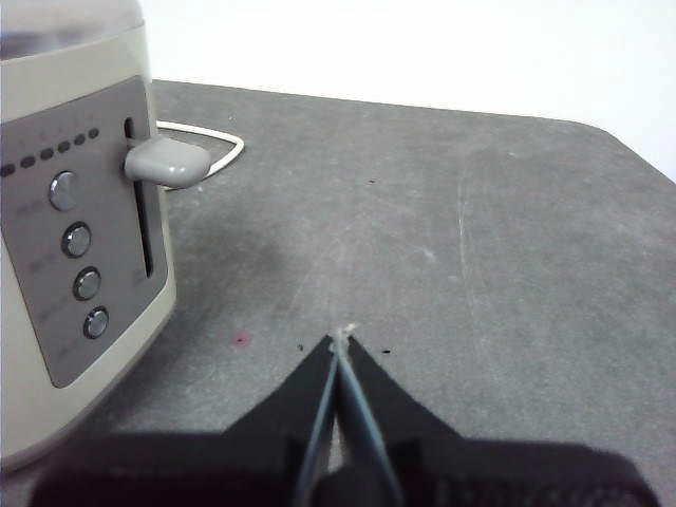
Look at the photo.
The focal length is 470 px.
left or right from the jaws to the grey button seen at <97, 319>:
Left
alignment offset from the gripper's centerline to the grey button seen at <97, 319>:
0.105 m to the left, 0.027 m down
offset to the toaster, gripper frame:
0.096 m to the left, 0.039 m up, 0.063 m forward
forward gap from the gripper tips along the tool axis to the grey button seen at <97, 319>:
0.064 m
